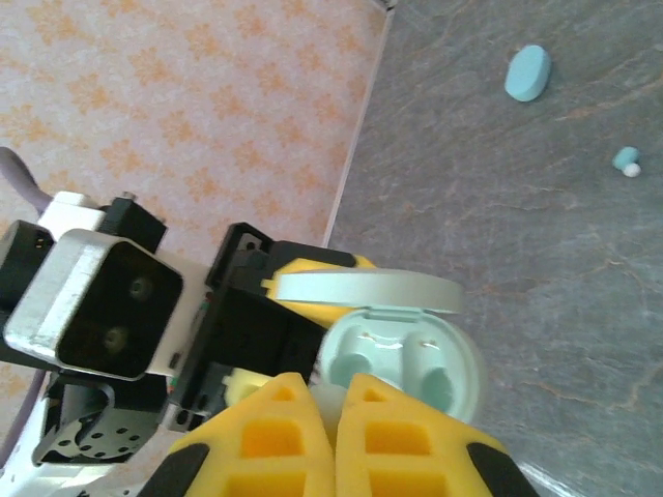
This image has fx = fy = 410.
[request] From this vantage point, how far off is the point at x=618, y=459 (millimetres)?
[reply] Roughly 330 mm.
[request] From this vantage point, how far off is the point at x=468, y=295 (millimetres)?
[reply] Roughly 475 mm.
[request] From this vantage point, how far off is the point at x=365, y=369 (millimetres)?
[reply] Roughly 136 mm.
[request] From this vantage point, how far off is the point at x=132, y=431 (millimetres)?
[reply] Roughly 256 mm.
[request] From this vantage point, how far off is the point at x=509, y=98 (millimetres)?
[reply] Roughly 493 mm.
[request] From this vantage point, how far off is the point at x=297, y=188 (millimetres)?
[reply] Roughly 778 mm.
